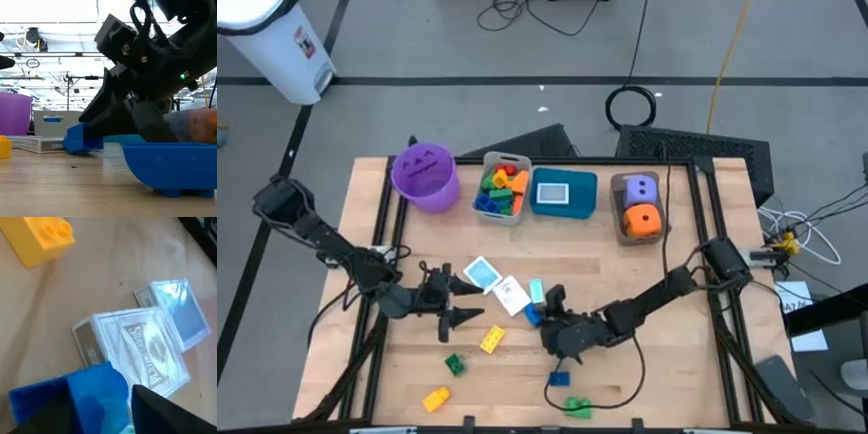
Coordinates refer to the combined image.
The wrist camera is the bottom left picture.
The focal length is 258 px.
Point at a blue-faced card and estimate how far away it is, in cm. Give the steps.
Position in the image: (181, 308)
Edge pixels: (157, 281), (190, 347)
Span in pixels = √((190 − 157)² + (347 − 281)²) = 74 px
Actual span ≈ 6.4 cm
Distance from the camera = focal length × actual span / span in pixels = 258 × 6.4 / 74 = 22.3 cm
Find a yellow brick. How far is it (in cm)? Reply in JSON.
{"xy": [35, 231], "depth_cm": 13.6}
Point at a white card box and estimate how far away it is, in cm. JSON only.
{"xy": [140, 354], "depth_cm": 16.5}
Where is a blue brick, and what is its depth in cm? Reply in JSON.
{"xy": [89, 410], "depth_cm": 9.3}
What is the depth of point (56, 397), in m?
0.091
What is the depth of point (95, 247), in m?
0.210
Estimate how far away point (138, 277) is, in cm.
24.4
